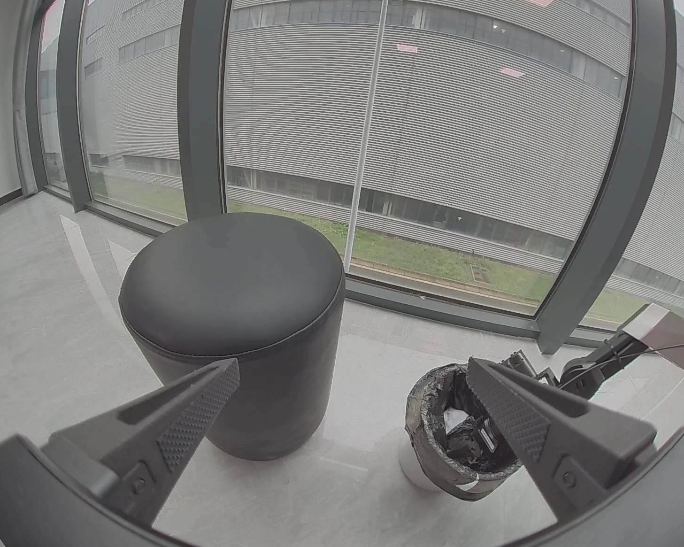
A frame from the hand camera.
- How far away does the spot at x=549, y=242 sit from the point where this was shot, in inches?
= 27.5
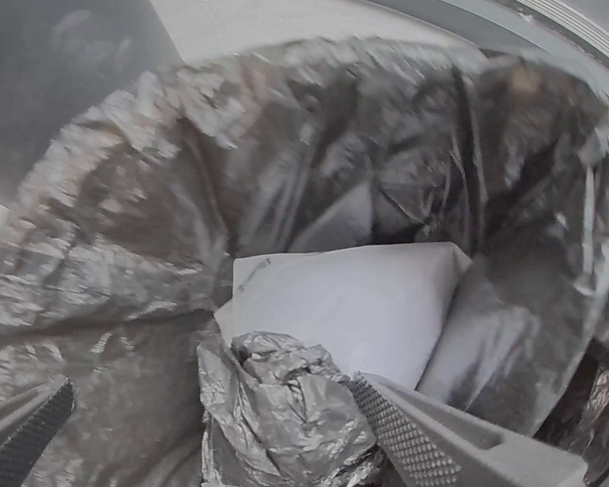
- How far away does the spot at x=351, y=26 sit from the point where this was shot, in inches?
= 16.2
